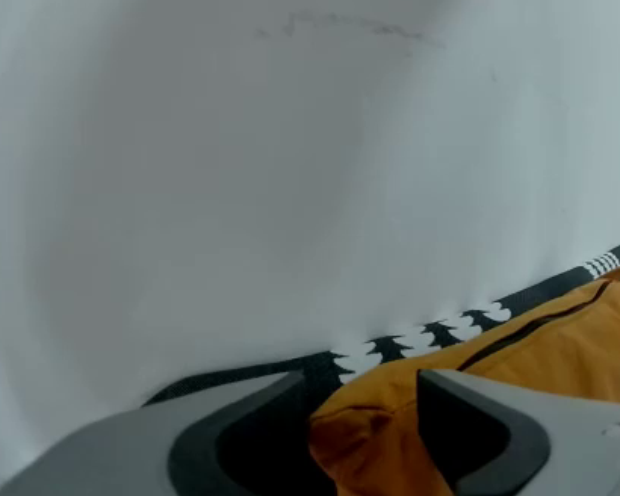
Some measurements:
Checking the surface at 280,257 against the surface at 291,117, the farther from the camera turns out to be the surface at 280,257.
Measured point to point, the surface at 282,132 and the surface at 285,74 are 4 centimeters apart.
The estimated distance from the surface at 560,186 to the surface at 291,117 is 40 centimeters.
